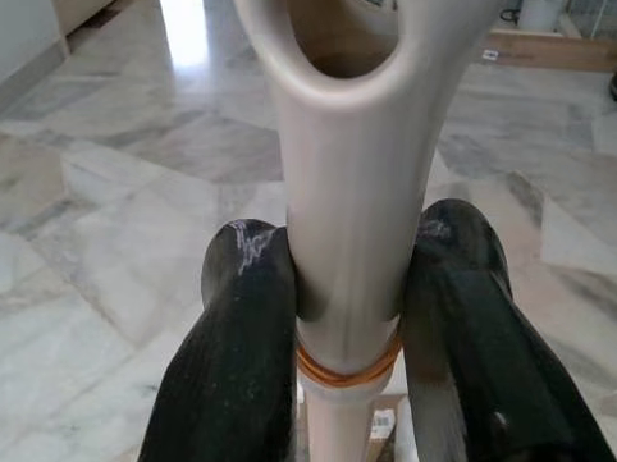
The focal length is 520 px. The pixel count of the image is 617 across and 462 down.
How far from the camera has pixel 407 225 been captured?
0.080m

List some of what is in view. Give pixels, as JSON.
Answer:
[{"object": "cream broom handle", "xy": [348, 104]}]

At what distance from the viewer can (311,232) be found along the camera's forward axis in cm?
8.2

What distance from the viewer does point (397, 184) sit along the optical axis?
2.93 inches

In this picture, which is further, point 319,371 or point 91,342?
point 91,342

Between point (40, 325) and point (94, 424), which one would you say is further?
point (40, 325)

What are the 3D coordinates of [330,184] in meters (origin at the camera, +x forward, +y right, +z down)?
(0.073, 0.003, -0.007)

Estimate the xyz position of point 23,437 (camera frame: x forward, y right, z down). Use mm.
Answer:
(866, -467, 337)

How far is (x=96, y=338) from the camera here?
1004 millimetres

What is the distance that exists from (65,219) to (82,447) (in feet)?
1.974

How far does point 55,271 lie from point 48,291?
0.183ft

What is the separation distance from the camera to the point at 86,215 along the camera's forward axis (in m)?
1.278

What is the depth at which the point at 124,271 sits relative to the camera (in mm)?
1135

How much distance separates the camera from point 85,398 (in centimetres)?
91.4

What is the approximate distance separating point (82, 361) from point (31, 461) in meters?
0.182

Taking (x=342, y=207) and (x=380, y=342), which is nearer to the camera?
(x=342, y=207)

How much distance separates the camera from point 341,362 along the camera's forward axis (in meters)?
0.104

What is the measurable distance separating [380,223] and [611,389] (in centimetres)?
103.6
